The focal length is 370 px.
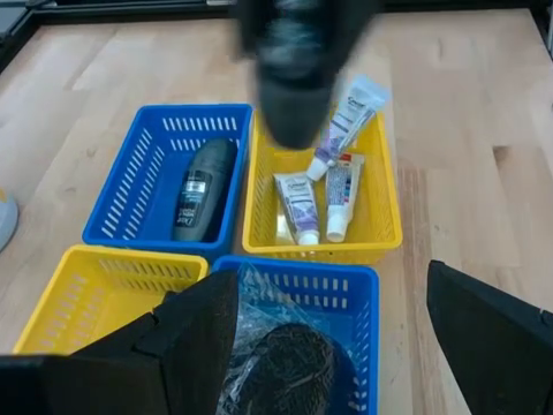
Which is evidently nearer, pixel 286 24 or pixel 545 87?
pixel 286 24

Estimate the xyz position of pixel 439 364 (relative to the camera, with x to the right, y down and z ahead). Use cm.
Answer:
(11.6, 11.2, 25.8)

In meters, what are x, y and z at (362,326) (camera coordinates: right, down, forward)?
(0.058, 0.081, 0.250)

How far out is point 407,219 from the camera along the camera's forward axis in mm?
327

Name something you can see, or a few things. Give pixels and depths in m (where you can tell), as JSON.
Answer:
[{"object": "dark mesh puff", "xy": [286, 364]}, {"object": "black bottle", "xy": [201, 185], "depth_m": 0.328}]

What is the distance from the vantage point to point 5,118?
1.583 feet

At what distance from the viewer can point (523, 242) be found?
0.300m

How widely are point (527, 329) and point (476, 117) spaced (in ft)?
1.249

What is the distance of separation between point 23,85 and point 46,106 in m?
0.069

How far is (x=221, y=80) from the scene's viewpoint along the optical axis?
1.553 feet

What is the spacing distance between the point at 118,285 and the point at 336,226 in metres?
0.187

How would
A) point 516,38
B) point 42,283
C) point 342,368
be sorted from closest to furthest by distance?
point 342,368 → point 42,283 → point 516,38

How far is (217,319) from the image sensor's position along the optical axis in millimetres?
86

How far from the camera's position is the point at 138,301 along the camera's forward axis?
314 millimetres

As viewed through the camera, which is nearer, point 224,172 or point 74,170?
point 224,172

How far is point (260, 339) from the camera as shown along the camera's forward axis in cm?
21.8

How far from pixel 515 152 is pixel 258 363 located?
0.318m

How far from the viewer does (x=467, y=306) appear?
82mm
